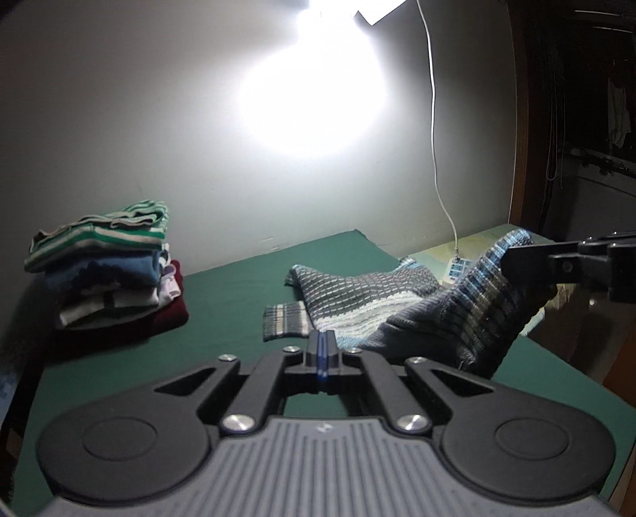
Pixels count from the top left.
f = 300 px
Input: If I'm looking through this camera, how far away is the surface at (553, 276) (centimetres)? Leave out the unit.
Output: 11.1
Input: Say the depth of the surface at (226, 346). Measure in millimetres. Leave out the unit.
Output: 421
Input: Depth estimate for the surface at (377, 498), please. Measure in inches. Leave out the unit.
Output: 1.5
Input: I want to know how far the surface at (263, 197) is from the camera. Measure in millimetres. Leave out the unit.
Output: 674
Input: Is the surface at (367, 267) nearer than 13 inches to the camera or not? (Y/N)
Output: N
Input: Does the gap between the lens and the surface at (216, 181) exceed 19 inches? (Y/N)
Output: Y
